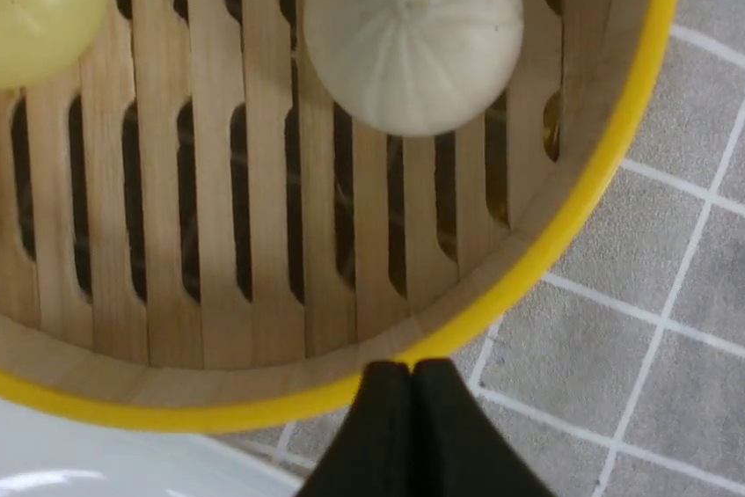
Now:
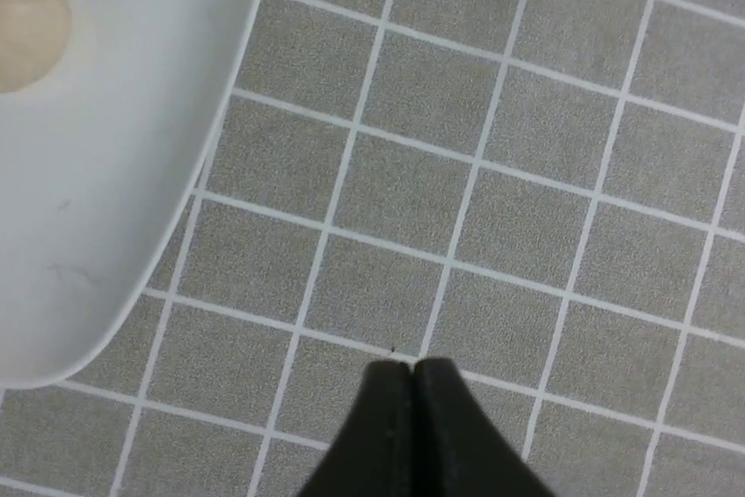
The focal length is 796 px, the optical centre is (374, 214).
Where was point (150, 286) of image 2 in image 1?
out of view
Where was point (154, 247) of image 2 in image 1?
out of view
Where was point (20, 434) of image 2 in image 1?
out of view
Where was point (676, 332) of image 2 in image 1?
out of view
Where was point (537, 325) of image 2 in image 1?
out of view
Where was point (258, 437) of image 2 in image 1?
out of view
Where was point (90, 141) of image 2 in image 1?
out of view
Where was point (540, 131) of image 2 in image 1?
out of view
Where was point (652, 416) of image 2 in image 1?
out of view
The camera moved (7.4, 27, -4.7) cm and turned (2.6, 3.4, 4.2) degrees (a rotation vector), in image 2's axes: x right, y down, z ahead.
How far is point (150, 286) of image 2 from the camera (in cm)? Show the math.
Same point in image 1: out of view, so can't triangulate
Estimated depth ~ 29.9 cm
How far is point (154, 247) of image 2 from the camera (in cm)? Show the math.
Same point in image 1: out of view, so can't triangulate
Estimated depth ~ 27.6 cm
